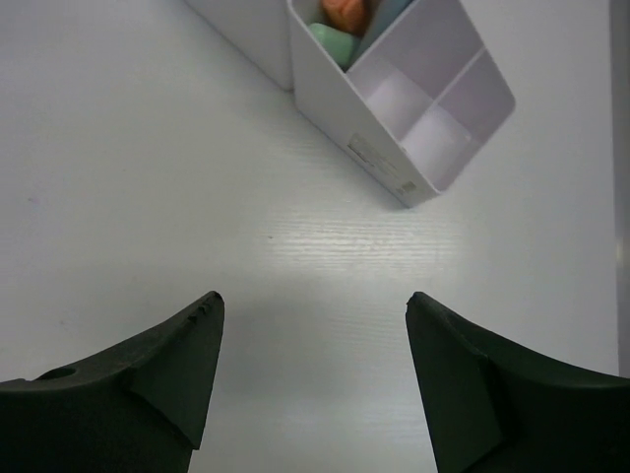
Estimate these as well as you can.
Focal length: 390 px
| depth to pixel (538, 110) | 35.2 cm |
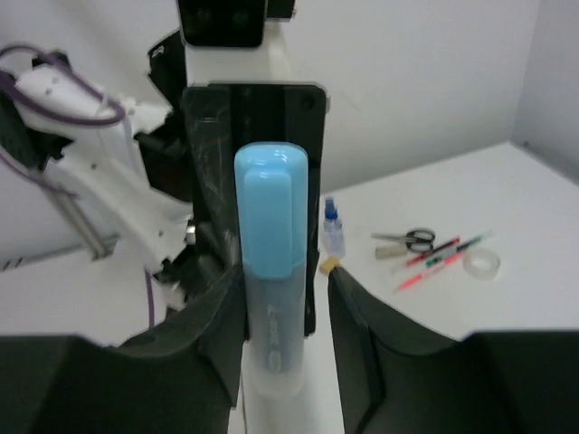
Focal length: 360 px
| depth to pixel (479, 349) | 3.7 cm |
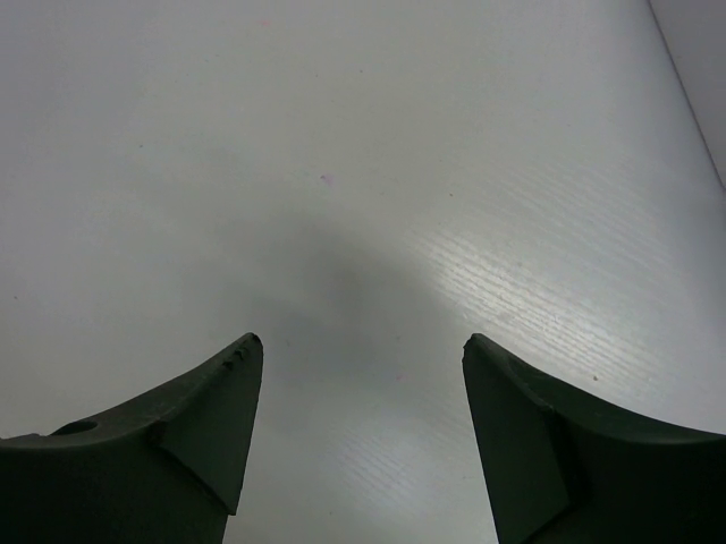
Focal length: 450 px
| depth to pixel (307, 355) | 27.5 cm |
